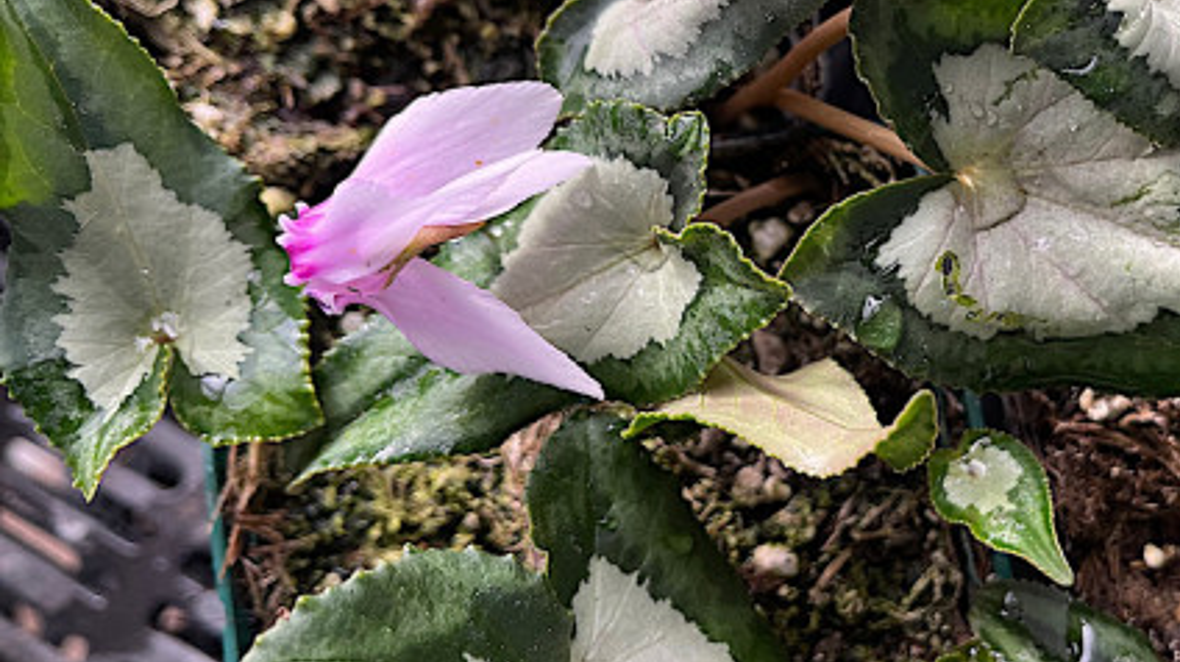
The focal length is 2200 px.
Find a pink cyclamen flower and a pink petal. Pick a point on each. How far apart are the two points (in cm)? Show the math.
Pink cyclamen flower: pixel (432, 210), depth ≈ 20.7 cm
Pink petal: pixel (474, 329), depth ≈ 21.5 cm
Gap across the image ≈ 1.2 cm
Depth gap = 21.5 − 20.7 = 0.8 cm
Distance = √(gap across the image² + depth gap²) = √(1.2² + 0.8²) = 1.4 cm
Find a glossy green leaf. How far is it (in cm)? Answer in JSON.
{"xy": [1089, 232], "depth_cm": 23.8}
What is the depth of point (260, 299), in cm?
23.0
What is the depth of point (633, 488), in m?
0.228
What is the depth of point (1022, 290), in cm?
23.6
